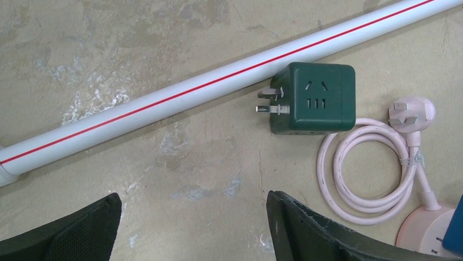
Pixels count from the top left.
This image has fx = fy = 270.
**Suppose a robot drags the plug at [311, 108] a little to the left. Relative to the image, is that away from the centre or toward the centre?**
toward the centre

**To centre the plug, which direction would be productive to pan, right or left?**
right

